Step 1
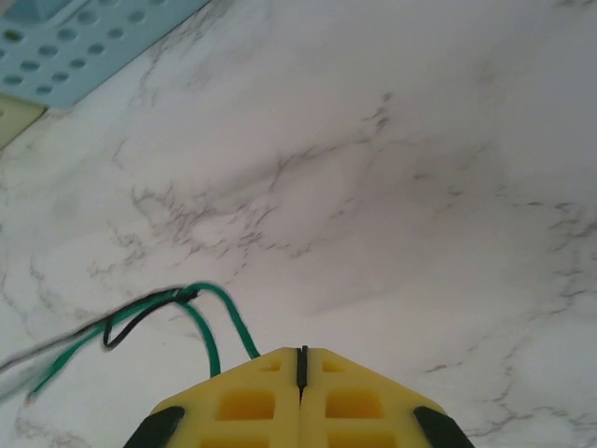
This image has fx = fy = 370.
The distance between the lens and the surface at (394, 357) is 14.7 cm.
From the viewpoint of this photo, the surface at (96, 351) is 21.5 cm away.
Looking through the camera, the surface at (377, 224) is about 15.1 cm away.
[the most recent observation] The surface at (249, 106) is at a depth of 17.7 cm.
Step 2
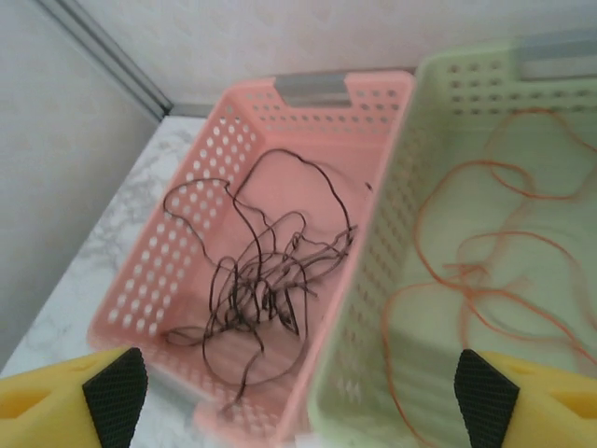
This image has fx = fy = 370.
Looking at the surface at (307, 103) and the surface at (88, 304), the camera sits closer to the surface at (307, 103).
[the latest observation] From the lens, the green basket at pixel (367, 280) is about 25.5 cm away.
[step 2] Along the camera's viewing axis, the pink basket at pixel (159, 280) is 36.3 cm out.
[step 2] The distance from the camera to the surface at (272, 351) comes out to 32.1 cm.
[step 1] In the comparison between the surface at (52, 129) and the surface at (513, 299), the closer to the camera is the surface at (513, 299).
